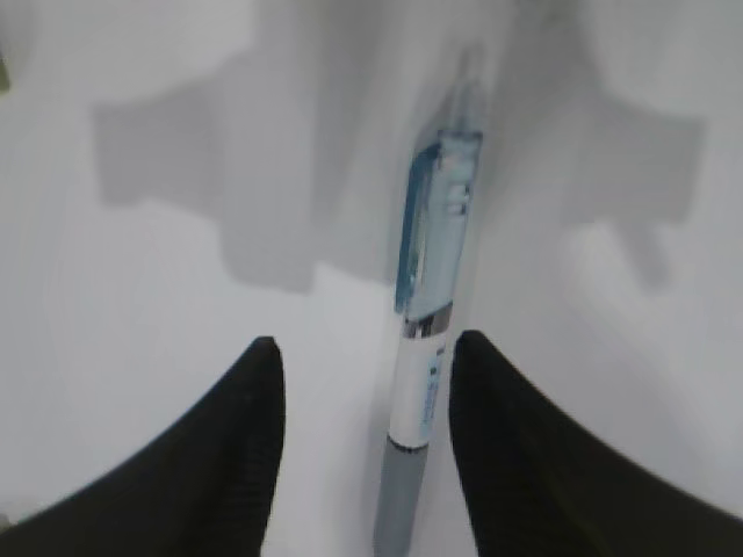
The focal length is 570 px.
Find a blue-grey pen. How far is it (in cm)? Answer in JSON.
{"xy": [445, 168], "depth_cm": 13.2}
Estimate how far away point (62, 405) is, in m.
0.164
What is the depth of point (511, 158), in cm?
13.7
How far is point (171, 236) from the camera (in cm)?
14.7
